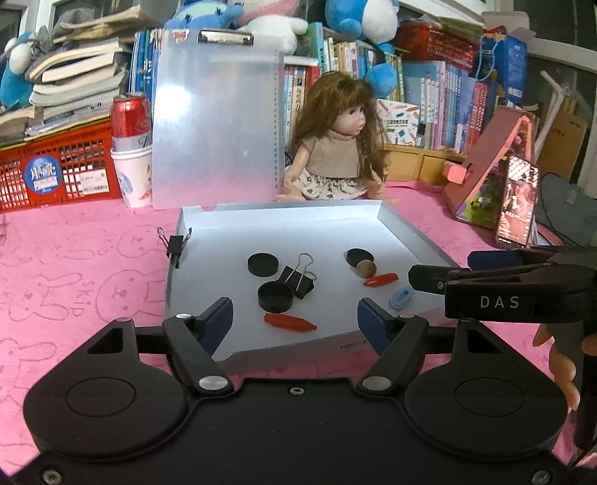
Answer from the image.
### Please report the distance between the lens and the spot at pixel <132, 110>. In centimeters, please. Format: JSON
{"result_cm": 32.0}

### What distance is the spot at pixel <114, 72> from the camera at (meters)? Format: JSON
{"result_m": 0.322}

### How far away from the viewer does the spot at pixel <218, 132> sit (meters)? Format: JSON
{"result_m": 0.418}

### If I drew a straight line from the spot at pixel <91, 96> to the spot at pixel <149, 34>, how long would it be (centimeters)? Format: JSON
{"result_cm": 13.9}

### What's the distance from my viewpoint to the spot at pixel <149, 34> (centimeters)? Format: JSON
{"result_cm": 32.2}

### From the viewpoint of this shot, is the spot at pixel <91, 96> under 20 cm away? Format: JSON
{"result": false}

